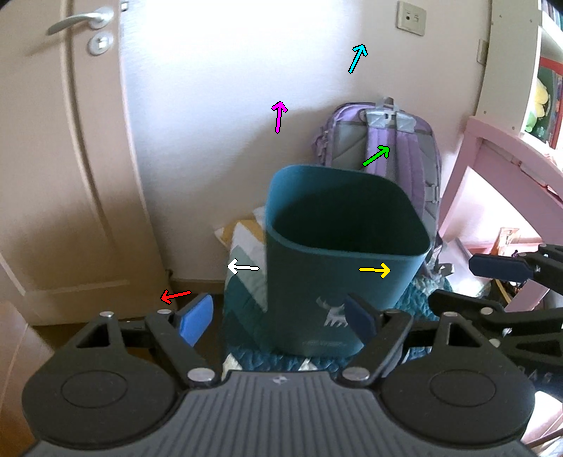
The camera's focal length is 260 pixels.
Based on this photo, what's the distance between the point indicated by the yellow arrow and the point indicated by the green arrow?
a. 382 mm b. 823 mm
a.
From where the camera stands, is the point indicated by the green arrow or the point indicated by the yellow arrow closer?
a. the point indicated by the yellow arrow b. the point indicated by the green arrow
a.
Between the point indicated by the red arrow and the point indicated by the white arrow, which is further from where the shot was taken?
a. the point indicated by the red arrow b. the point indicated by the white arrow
a.
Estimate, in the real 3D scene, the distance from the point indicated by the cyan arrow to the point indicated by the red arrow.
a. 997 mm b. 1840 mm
a.
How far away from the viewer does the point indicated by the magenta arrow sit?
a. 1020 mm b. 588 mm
b.
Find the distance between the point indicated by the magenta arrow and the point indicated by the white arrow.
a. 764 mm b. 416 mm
b.
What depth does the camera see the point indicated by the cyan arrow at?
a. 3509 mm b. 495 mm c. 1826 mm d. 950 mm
b.
